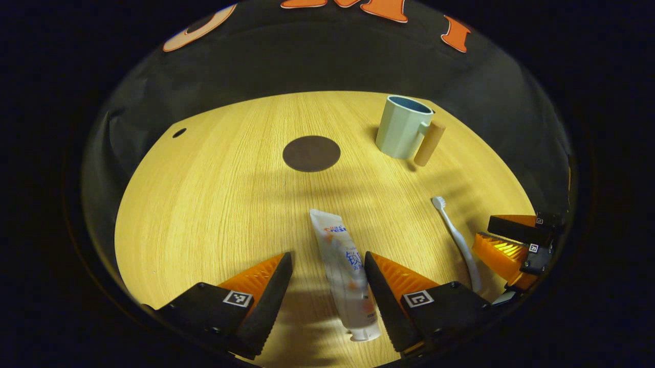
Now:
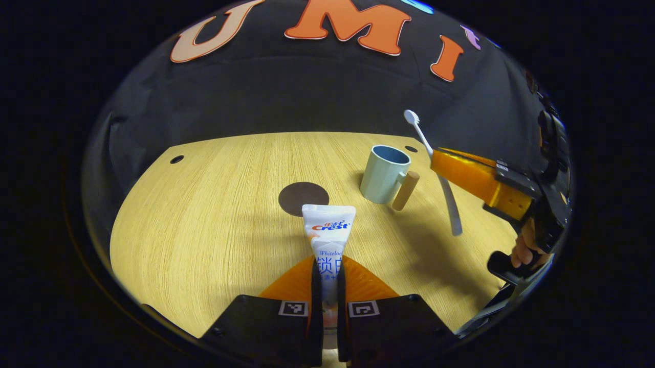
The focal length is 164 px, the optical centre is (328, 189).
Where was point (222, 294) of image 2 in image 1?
[216, 271]
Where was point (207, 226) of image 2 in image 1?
[204, 192]
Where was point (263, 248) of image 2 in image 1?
[263, 210]
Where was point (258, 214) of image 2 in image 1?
[259, 172]
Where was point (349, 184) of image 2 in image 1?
[363, 137]
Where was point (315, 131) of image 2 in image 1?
[324, 91]
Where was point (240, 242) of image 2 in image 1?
[238, 205]
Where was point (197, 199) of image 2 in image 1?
[196, 166]
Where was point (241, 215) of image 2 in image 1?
[240, 176]
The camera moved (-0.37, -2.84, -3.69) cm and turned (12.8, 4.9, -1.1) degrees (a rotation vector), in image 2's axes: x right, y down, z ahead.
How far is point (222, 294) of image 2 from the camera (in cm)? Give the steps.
In image 1: (216, 271)
Lens distortion: too large to triangulate
Estimated depth ≈ 13.3 cm
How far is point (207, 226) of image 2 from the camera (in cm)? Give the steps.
In image 1: (204, 192)
Lens distortion: too large to triangulate
Estimated depth ≈ 21.5 cm
